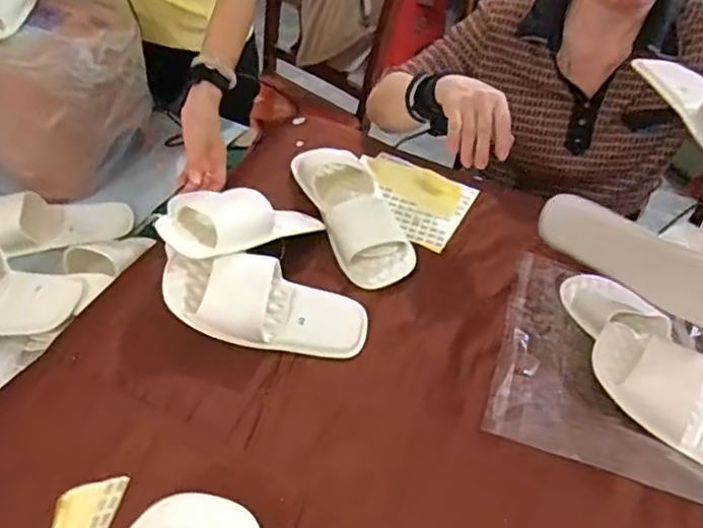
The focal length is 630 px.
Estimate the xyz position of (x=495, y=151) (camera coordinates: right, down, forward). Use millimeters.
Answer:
(181, -141, 793)

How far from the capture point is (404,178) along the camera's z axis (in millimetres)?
943

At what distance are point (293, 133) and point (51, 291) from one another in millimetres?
430

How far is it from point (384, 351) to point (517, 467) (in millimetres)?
193

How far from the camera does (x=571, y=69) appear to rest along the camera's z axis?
94.9cm

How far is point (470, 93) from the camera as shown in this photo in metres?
0.812

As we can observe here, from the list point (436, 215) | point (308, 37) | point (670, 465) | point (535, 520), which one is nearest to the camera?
point (535, 520)

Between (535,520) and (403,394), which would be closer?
(535,520)

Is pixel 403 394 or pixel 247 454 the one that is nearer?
pixel 247 454

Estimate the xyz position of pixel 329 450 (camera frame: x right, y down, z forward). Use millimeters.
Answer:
(-23, 192, 652)

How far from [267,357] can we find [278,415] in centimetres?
7.3

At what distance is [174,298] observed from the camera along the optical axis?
70.2 cm

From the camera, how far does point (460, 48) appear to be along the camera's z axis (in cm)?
98.5

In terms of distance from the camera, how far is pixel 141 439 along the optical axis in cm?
63.0

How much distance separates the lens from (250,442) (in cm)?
64.6

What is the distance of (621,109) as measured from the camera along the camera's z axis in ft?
3.143

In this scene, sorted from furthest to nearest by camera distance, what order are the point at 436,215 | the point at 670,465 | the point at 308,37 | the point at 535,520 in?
the point at 308,37 → the point at 436,215 → the point at 670,465 → the point at 535,520

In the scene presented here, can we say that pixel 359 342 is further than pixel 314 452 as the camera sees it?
Yes

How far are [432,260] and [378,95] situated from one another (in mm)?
317

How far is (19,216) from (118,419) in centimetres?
42.3

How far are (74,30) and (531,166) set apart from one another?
29.63 inches

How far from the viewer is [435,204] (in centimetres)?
93.0

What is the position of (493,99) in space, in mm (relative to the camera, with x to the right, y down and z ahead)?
(181, -210, 802)
